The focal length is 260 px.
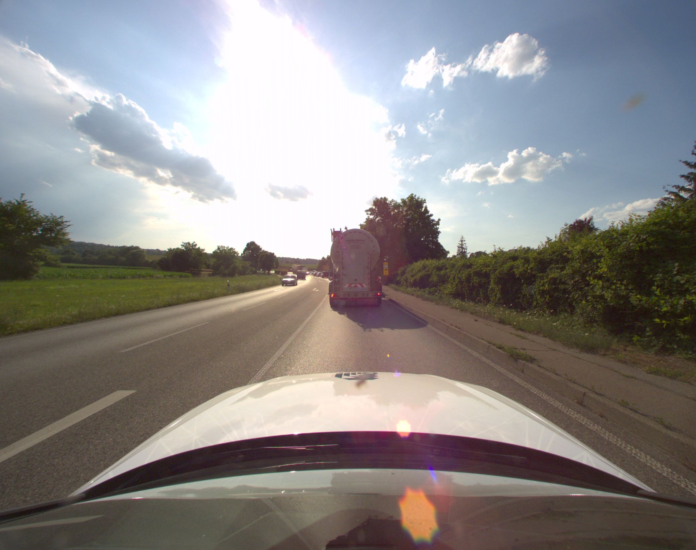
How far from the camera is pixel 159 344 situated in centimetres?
572

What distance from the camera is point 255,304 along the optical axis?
1333 centimetres

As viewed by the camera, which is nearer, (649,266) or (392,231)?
(649,266)

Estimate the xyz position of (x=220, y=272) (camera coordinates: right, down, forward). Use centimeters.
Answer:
(-3433, -26, 6746)

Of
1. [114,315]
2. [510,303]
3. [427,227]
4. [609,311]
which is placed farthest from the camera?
[427,227]

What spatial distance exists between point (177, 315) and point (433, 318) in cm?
935

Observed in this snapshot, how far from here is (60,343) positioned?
5875 millimetres

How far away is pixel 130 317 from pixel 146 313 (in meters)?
1.12

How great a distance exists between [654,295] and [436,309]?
616 centimetres

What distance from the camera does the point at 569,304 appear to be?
6664 millimetres

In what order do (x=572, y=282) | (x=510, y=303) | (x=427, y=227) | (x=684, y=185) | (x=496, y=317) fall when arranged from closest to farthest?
(x=572, y=282), (x=496, y=317), (x=510, y=303), (x=684, y=185), (x=427, y=227)

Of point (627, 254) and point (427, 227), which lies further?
point (427, 227)

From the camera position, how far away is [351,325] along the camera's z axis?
791 centimetres

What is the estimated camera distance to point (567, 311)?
6.61 m

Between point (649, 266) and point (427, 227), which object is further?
point (427, 227)

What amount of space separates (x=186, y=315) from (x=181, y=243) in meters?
81.4

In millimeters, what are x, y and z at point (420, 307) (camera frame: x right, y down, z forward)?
(2806, 1398, 10872)

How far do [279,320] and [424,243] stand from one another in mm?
26337

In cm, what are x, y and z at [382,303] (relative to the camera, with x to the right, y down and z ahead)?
(155, 157, 1363)

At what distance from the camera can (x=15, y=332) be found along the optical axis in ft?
22.4

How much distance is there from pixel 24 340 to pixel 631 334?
513 inches

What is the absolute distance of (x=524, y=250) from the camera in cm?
985

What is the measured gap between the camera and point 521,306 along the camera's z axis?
847 centimetres
